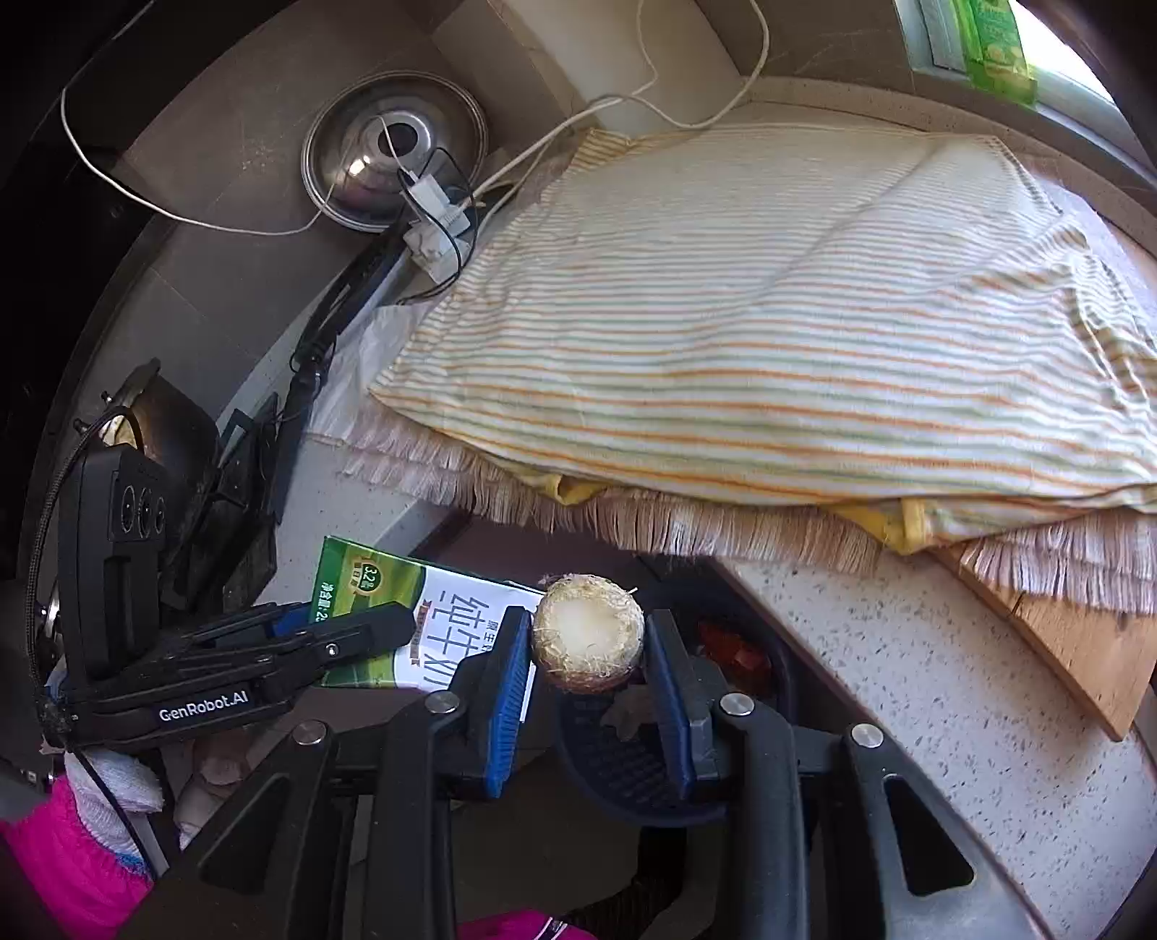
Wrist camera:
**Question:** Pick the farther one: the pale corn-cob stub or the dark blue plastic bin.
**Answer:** The dark blue plastic bin is farther.

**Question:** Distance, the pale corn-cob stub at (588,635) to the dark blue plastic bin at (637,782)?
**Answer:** The distance is about 435 millimeters.

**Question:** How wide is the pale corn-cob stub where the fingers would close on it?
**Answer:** Somewhere near 28 millimeters.

